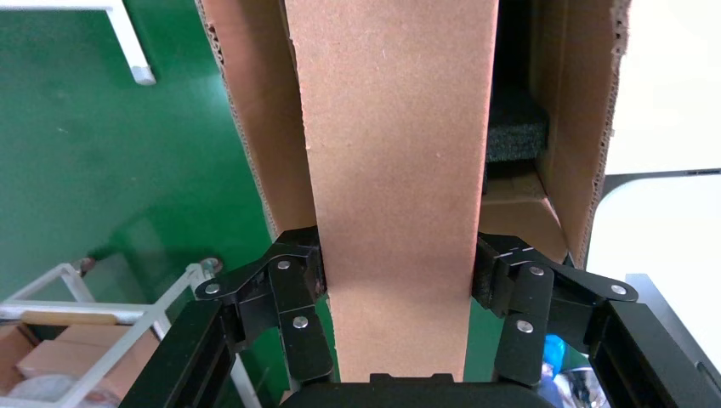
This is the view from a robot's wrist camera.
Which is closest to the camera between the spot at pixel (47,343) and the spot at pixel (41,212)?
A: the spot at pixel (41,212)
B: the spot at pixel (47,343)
B
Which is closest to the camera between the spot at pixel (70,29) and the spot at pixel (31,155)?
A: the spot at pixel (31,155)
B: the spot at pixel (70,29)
B
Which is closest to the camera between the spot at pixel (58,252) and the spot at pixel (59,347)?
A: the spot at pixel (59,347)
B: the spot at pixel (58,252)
A
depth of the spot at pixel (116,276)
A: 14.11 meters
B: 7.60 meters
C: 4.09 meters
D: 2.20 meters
D
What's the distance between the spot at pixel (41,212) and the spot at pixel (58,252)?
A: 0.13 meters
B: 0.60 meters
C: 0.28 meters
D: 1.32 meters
C
